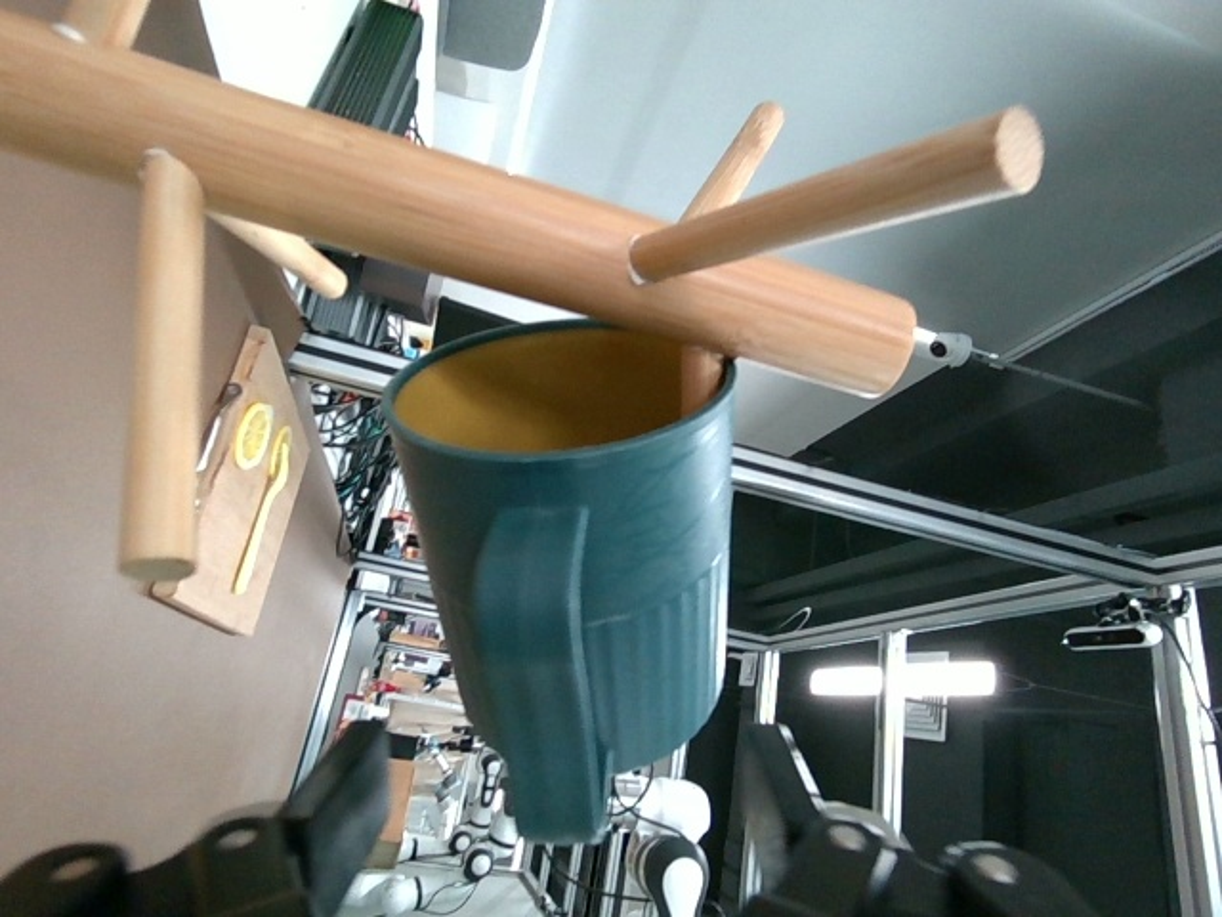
[INFO] the cup located at (569, 497) breadth: 65 millimetres.
[INFO] estimated depth of the cutting board located at (205, 597): 644 millimetres.
[INFO] the cup located at (569, 497) max extent: 108 millimetres.
[INFO] camera-to-cup located at (569, 497) distance: 142 millimetres.
